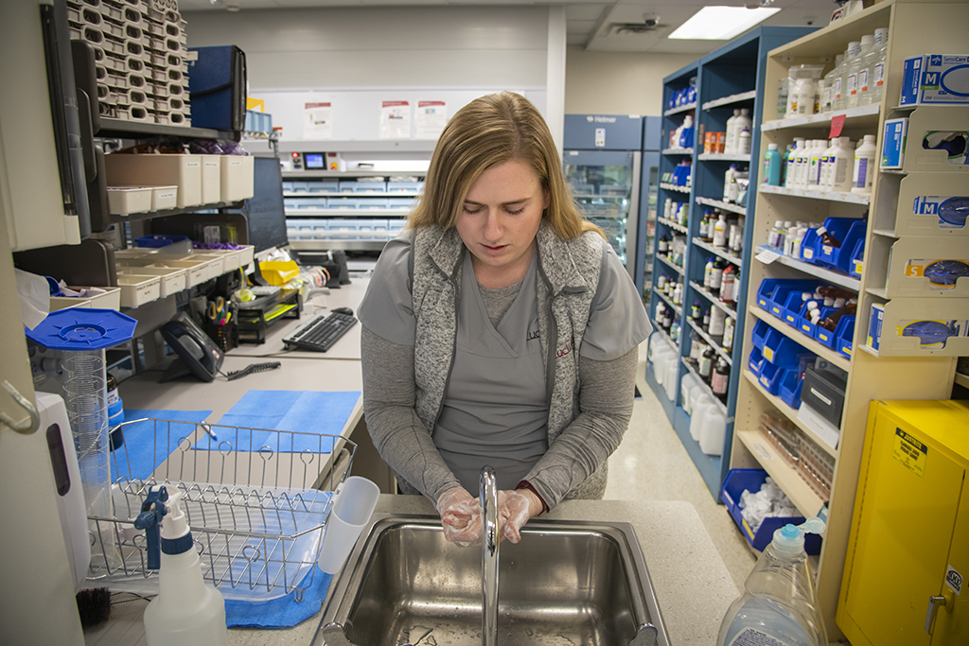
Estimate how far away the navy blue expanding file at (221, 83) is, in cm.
240.2
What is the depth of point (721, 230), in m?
3.404
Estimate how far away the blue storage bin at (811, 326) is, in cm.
238.5
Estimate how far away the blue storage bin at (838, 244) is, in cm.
213.1
